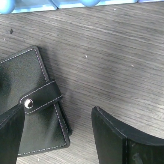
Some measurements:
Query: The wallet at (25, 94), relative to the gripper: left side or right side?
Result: left
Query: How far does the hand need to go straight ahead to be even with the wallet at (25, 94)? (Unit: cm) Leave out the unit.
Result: 1.9
